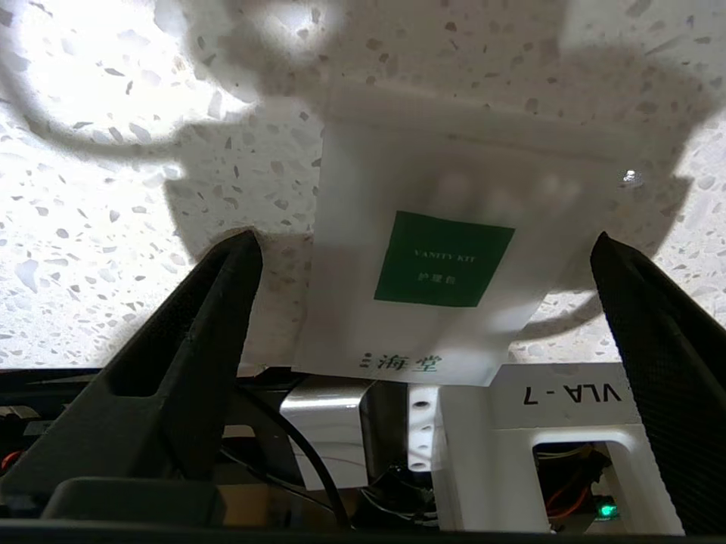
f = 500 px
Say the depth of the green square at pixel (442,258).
132 mm.
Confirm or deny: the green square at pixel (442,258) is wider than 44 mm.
No.
